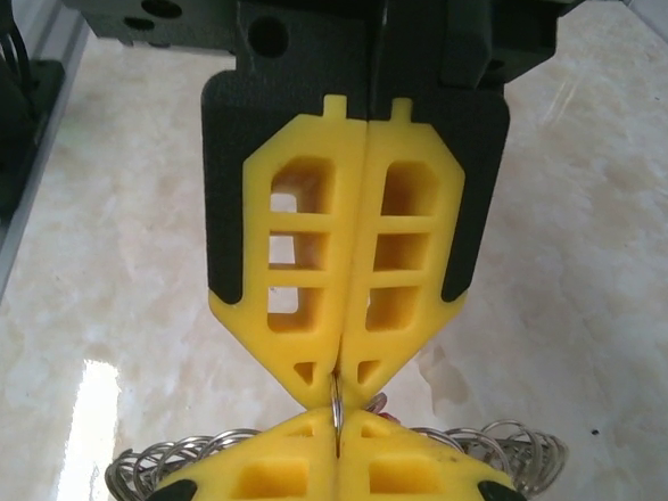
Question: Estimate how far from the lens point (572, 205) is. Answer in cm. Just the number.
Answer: 38.2

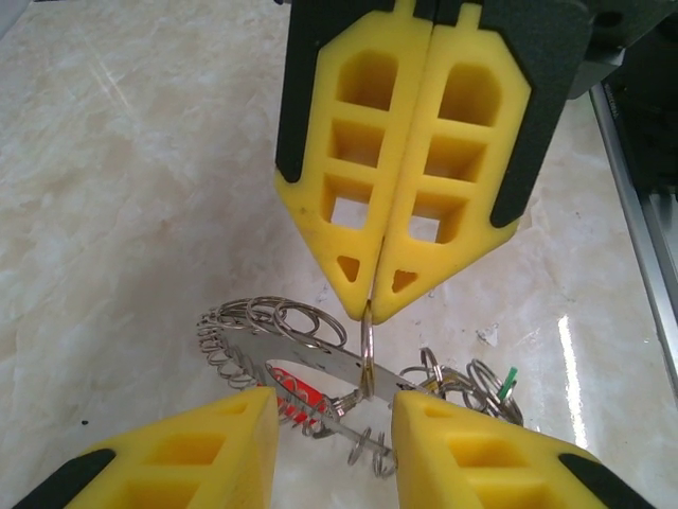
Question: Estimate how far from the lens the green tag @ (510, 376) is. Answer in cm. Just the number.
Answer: 24.7

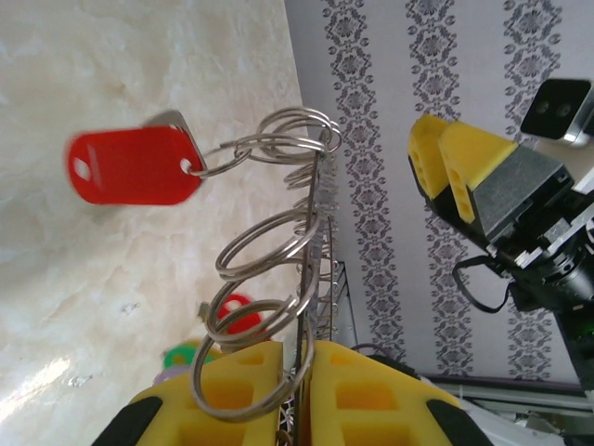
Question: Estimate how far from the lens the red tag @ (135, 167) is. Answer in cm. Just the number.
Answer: 19.6

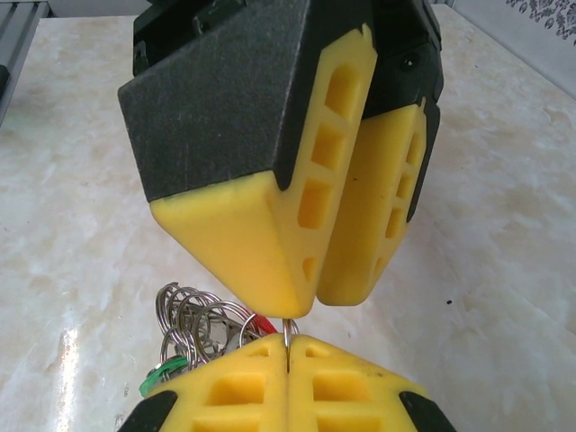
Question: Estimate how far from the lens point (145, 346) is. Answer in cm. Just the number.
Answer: 23.4

